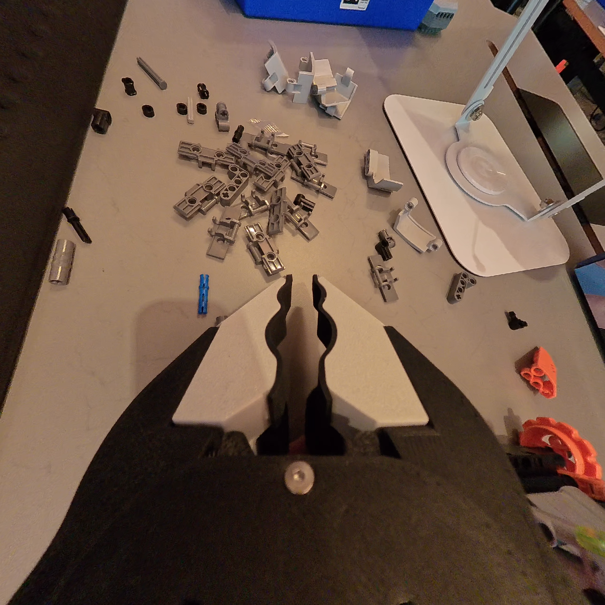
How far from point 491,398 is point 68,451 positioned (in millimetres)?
251

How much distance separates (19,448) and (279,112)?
278 mm

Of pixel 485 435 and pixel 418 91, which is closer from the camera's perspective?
pixel 485 435

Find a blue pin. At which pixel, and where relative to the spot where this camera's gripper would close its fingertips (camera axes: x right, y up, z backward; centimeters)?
(203, 294), offset (-5.8, -1.0, 0.5)

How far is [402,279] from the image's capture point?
200 millimetres

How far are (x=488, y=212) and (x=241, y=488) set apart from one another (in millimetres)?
315

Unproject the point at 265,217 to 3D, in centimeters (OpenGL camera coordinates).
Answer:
(-2.7, 6.2, -18.4)

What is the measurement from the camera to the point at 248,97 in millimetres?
222

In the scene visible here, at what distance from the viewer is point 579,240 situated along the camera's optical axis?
0.958ft

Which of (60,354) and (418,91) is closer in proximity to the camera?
(60,354)

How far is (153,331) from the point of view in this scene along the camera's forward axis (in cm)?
13.8

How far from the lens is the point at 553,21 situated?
1424 mm

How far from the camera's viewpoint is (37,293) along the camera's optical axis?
0.420 ft

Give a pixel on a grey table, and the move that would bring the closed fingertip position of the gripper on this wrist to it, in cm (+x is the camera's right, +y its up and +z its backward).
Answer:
[98, 327], offset (-10.6, -2.8, 2.1)

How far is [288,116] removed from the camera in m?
0.228

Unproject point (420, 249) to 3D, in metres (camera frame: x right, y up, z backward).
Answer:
(0.098, 0.044, -0.211)

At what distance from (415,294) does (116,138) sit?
0.240 metres

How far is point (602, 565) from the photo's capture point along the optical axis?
0.220 ft

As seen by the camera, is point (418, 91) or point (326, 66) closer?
point (326, 66)
